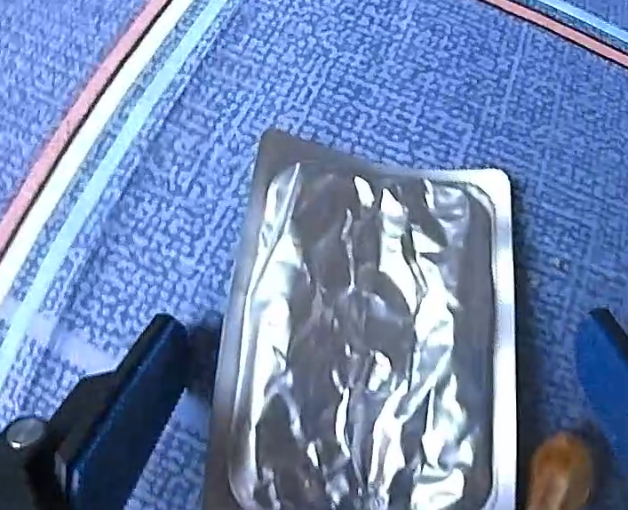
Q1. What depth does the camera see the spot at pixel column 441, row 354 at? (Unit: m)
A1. 0.119 m

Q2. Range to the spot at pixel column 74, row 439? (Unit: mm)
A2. 78 mm

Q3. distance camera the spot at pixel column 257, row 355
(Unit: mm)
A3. 117 mm

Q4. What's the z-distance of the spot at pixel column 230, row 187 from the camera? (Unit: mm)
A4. 140 mm

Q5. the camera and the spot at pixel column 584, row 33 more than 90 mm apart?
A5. yes

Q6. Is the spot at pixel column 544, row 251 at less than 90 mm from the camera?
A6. no

